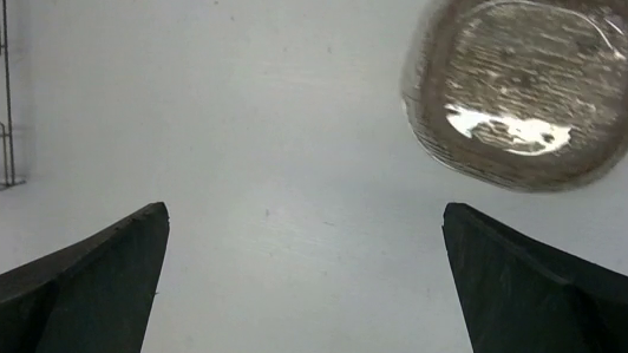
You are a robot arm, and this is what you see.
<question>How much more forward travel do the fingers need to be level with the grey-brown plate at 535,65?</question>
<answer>about 164 millimeters</answer>
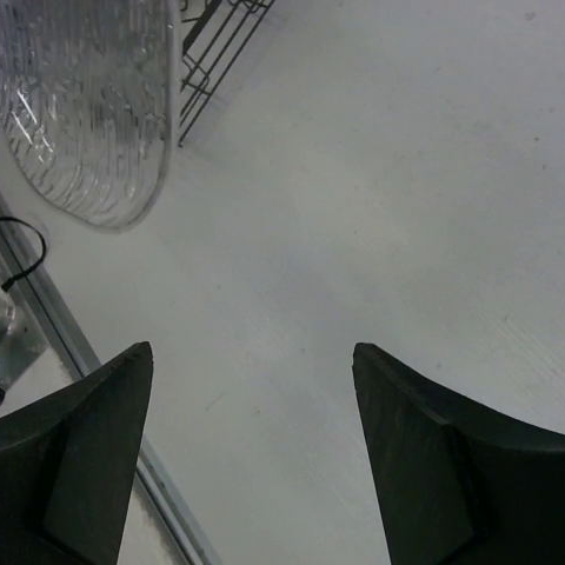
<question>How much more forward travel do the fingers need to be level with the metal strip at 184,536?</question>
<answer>about 32 millimeters</answer>
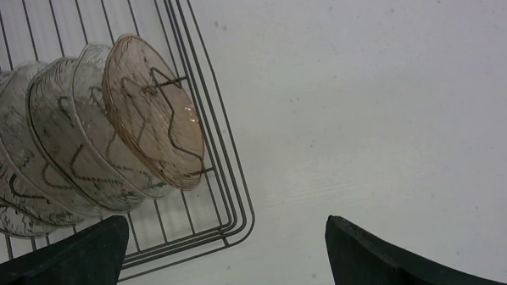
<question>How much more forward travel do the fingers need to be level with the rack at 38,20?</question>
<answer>about 337 millimeters</answer>
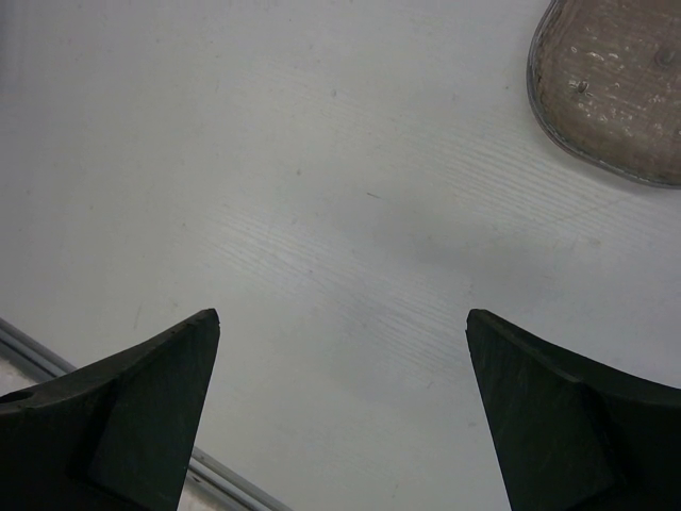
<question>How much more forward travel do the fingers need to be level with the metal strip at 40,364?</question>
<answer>about 127 millimeters</answer>
